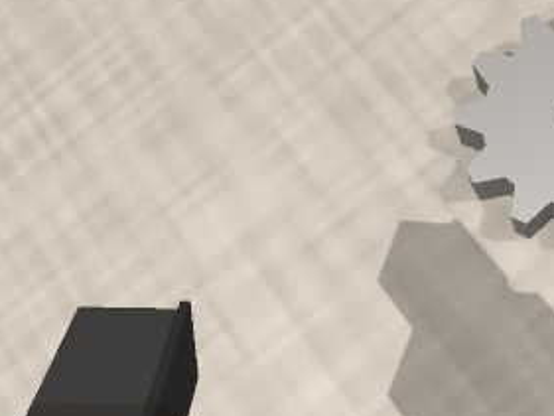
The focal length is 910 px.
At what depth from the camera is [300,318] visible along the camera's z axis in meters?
0.190

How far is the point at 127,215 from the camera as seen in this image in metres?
0.210

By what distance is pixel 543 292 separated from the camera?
0.577 feet

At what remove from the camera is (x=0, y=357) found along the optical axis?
8.27 inches
